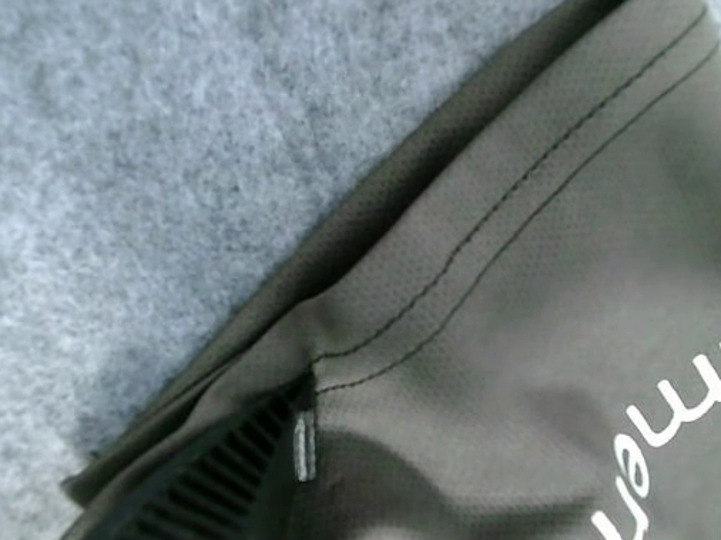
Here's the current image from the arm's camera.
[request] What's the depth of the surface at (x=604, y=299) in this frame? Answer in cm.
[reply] Roughly 14.8 centimetres from the viewpoint.
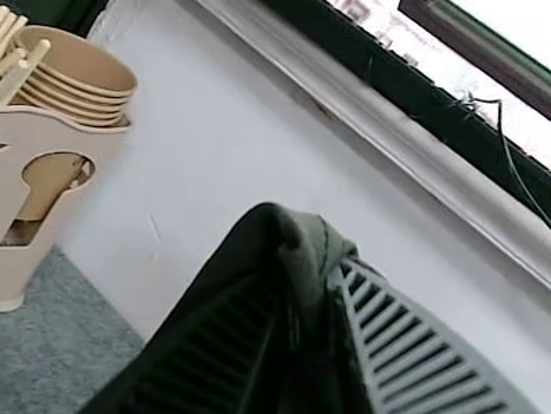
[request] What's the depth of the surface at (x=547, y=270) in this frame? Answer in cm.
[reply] Roughly 47.6 centimetres from the viewpoint.
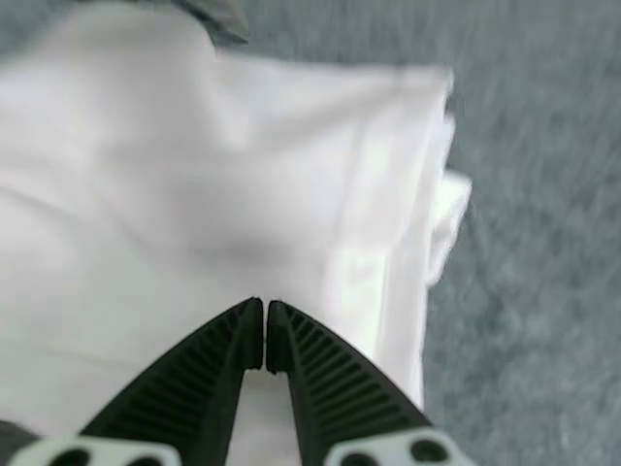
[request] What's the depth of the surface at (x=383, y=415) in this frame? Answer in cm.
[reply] Roughly 8.3 centimetres from the viewpoint.
